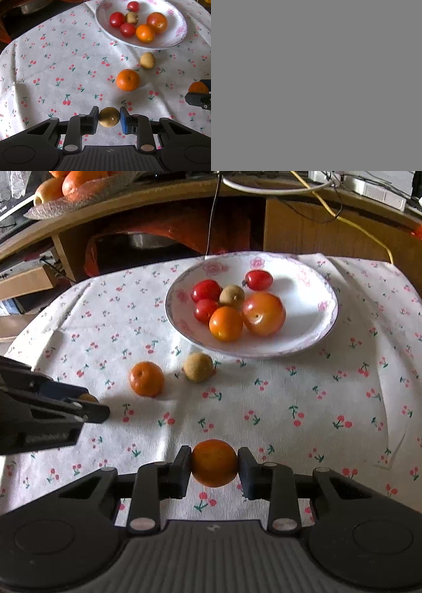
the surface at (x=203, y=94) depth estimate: 0.122 m.
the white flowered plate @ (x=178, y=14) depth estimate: 0.210 m.
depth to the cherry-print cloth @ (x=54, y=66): 0.206 m.
